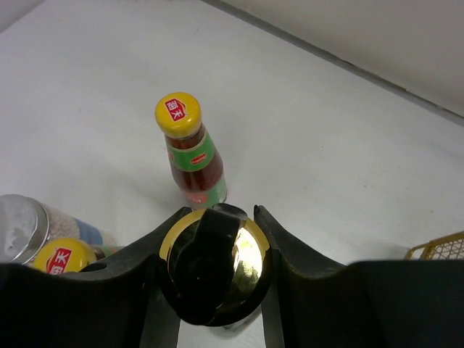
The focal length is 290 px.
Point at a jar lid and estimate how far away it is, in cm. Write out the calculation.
Pixel: (177, 112)
Edge pixels: (155, 115), (201, 115)
Apparent span = 201 − 155 = 46 px
True span ≈ 3.3 cm
Distance from the camera = focal length × true span / apparent span = 290 × 3.3 / 46 = 20.8 cm
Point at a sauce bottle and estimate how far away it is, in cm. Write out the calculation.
Pixel: (196, 161)
Edge pixels: (169, 157), (212, 143)
Apparent span = √((212 − 169)² + (157 − 143)²) = 45 px
True span ≈ 3.9 cm
Distance from the camera = focal length × true span / apparent span = 290 × 3.9 / 45 = 25.1 cm
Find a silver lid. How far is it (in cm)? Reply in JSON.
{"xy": [23, 217], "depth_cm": 21.8}
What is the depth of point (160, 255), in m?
0.088
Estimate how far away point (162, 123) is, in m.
0.203
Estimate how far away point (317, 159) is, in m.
0.392
